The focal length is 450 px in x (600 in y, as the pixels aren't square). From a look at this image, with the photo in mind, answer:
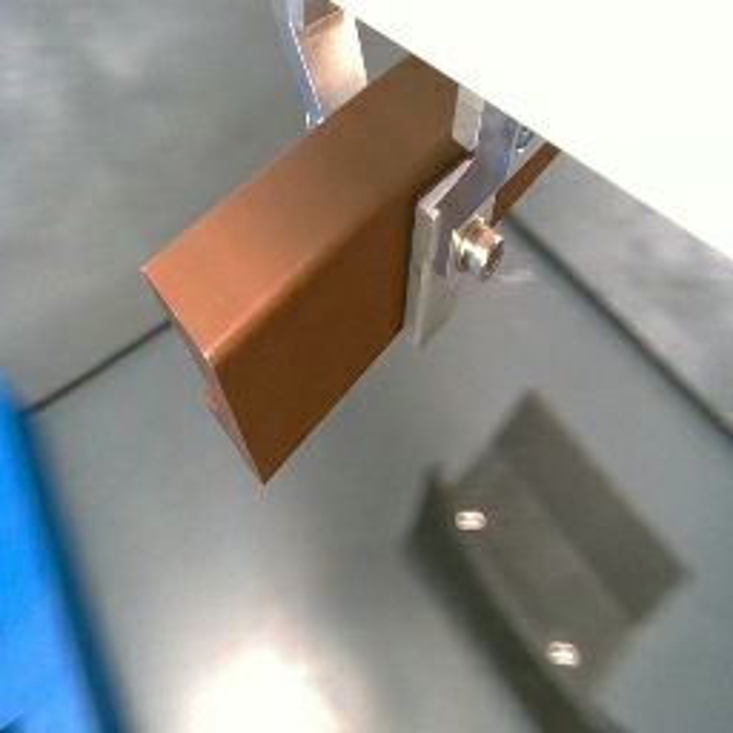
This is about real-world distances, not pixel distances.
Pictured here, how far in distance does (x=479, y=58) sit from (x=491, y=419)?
278 millimetres

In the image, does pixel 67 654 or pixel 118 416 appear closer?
pixel 67 654

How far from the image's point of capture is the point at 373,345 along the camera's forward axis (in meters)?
0.139

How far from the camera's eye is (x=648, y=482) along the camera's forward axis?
0.315 metres

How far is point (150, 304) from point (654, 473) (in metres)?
0.384

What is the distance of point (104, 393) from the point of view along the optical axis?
330mm

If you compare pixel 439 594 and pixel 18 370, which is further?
pixel 18 370

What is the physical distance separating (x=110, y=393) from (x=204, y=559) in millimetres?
125

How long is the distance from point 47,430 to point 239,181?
198mm

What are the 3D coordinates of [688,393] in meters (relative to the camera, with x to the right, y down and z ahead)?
(0.258, 0.014, 0.347)

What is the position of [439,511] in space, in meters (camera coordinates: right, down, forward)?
(0.044, 0.057, 0.240)

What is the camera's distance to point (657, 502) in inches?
12.15

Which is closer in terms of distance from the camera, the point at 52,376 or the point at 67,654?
the point at 67,654

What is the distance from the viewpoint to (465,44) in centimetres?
7.4

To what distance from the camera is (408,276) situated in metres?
0.134

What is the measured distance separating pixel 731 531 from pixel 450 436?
7.61 inches

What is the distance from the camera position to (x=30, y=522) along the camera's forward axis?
23.8 centimetres

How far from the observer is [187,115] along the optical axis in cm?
34.0

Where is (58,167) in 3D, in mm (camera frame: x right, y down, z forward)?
(-206, -105, 306)

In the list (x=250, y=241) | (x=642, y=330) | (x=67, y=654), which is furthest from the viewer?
(x=642, y=330)

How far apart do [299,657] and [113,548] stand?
0.426 feet

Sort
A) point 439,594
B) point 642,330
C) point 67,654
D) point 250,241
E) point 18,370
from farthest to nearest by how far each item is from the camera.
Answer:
1. point 642,330
2. point 18,370
3. point 439,594
4. point 67,654
5. point 250,241

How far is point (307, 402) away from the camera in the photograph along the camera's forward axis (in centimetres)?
12.5
